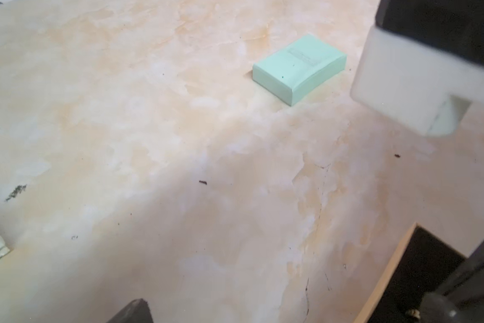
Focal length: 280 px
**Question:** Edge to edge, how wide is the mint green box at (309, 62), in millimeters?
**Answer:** 50 millimeters

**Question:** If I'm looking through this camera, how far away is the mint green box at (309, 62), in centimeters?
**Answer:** 26.5 centimeters

